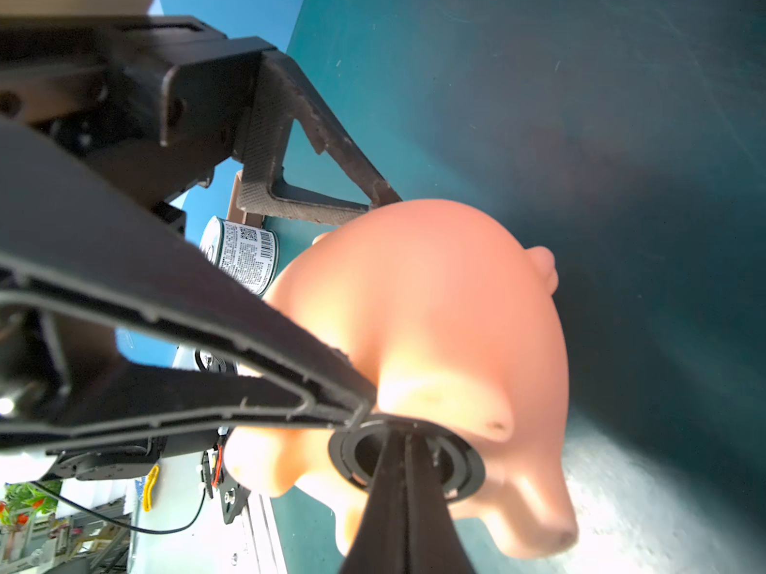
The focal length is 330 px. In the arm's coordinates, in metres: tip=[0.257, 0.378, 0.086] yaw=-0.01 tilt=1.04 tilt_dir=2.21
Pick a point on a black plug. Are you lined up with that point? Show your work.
Black plug: at (459, 466)
Where the gripper would land if lowered vertically: (396, 456)
Gap right in the picture ≈ 0.016 m
Gap up in the picture ≈ -0.001 m
Picture right, in the arm's axes = (cos(yaw), sin(yaw)) = (cos(-0.01), sin(-0.01)) = (1.000, -0.010)
Picture up, in the arm's axes = (-sin(yaw), cos(yaw)) = (0.010, 1.000)
Move = gap right × picture right + gap up × picture up = 0.016 × (1.000, -0.010) + (-0.001) × (0.010, 1.000) = (0.016, -0.001) m
New position = tip + move = (0.257, 0.378) + (0.016, -0.001) = (0.273, 0.377) m
Distance to move = √(0.016² + (-0.001)²) = 0.016 m
Lined up (within 0.02 m)? 0.016 < 0.02, so yes
